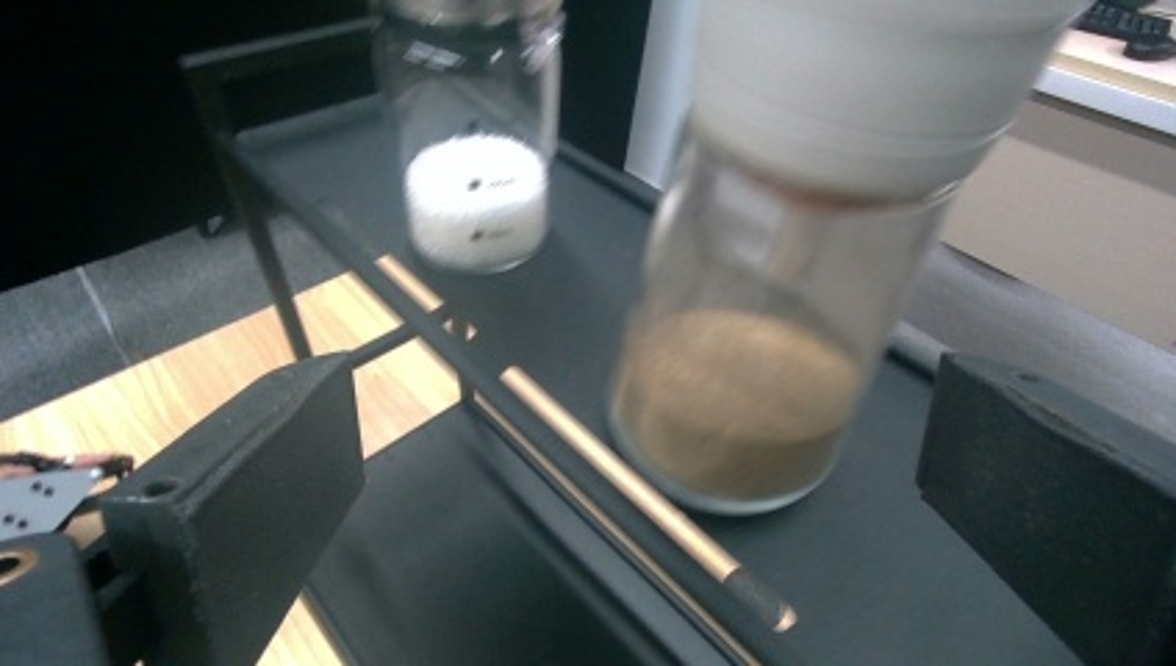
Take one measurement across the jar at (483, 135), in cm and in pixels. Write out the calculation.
Actual size ≈ 5.3 cm
Edges: (395, 135), (556, 135)
Apparent size = 556 - 395 = 161 px
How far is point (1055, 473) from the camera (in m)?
0.07
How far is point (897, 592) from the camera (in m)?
0.16
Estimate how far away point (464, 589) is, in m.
0.42
